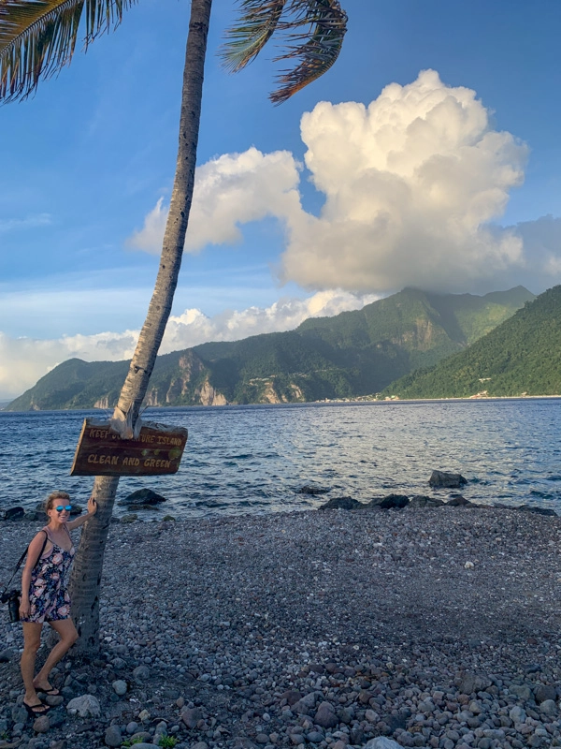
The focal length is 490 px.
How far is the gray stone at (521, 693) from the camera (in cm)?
602.7
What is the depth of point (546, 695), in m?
5.957
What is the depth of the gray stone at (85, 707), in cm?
507.8
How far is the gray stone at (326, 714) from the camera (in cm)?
543.4
